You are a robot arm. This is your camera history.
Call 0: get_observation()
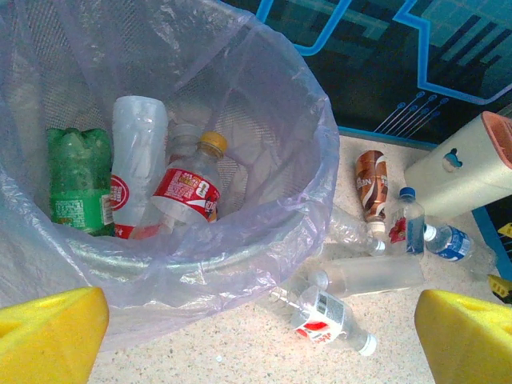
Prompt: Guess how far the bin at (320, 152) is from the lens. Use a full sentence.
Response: The range from the camera to the bin at (320, 152) is 212 millimeters.

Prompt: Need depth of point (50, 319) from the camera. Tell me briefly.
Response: The camera sees point (50, 319) at a depth of 70 millimeters.

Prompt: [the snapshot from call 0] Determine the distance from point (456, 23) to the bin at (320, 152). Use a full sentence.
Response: The segment joining point (456, 23) and the bin at (320, 152) has a length of 505 millimeters.

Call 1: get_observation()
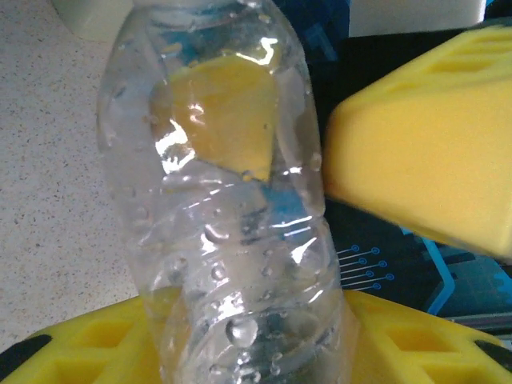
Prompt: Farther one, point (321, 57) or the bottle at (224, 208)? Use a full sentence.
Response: Of point (321, 57) and the bottle at (224, 208), the camera is farther from point (321, 57).

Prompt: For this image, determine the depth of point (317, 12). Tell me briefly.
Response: The depth of point (317, 12) is 530 millimeters.

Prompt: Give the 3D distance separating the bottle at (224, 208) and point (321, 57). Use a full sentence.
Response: Point (321, 57) lies at a distance from the bottle at (224, 208) of about 568 millimeters.

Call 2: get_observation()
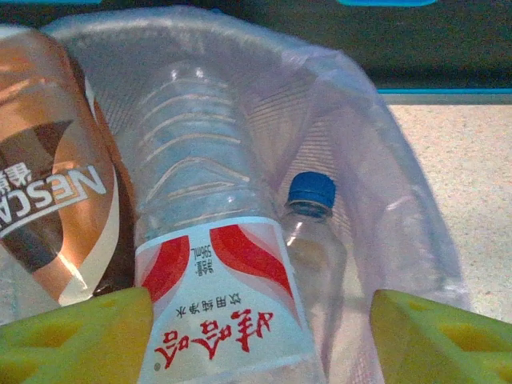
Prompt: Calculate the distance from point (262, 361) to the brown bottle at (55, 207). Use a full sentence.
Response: Measured in 3D, the distance from point (262, 361) to the brown bottle at (55, 207) is 90 millimeters.

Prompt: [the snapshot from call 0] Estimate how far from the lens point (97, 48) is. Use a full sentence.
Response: Relative to the camera, point (97, 48) sits at a depth of 291 millimeters.

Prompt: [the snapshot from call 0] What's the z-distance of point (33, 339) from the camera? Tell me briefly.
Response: Point (33, 339) is at a depth of 65 millimeters.

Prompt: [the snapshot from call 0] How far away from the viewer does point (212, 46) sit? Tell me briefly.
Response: The camera depth at point (212, 46) is 314 millimeters.

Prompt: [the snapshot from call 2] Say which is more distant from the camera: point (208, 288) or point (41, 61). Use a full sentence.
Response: In terms of distance to the camera, between point (208, 288) and point (41, 61) the larger belongs to point (41, 61).

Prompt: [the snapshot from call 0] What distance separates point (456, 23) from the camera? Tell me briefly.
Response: The camera sees point (456, 23) at a depth of 526 millimeters.

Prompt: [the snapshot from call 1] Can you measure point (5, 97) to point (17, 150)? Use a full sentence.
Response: A straight line from point (5, 97) to point (17, 150) would be 65 millimeters long.

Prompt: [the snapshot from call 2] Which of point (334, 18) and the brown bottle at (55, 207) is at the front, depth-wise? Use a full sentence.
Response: Of point (334, 18) and the brown bottle at (55, 207), the camera is closer to the brown bottle at (55, 207).

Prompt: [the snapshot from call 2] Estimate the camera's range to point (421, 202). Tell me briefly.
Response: The camera sees point (421, 202) at a depth of 121 millimeters.

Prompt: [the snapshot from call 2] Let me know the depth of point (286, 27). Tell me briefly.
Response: The camera is separated from point (286, 27) by 379 millimeters.

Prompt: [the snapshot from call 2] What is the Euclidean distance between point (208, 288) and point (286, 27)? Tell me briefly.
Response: Between point (208, 288) and point (286, 27), the distance is 369 millimeters.

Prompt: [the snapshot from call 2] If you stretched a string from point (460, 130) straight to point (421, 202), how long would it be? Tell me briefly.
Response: Going straight from point (460, 130) to point (421, 202) covers 445 millimeters.

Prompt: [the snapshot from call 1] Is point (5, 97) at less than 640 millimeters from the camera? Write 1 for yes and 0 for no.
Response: 1

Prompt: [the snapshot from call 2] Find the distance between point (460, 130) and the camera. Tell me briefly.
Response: Point (460, 130) lies at roughly 475 millimeters from the camera.

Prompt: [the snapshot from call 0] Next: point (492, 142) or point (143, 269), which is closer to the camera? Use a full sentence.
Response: The nearer to the camera, of point (492, 142) and point (143, 269), is point (143, 269).

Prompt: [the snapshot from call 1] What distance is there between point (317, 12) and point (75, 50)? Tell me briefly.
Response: From point (317, 12) to point (75, 50) it is 389 millimeters.

